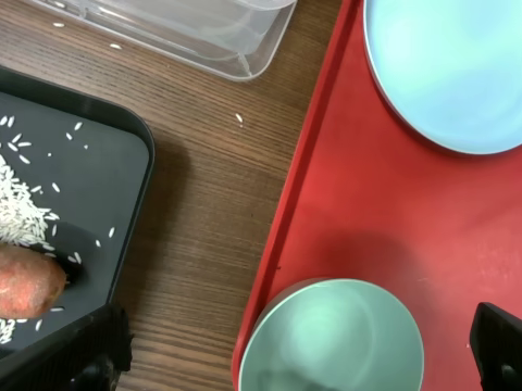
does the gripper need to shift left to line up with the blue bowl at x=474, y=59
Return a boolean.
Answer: false
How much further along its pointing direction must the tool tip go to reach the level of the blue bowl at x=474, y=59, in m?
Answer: 0.229 m
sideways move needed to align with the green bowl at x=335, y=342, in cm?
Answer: right: 2.5 cm
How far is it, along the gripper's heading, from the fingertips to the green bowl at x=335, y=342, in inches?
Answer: 4.5 in
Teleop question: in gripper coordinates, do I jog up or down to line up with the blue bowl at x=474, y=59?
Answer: up
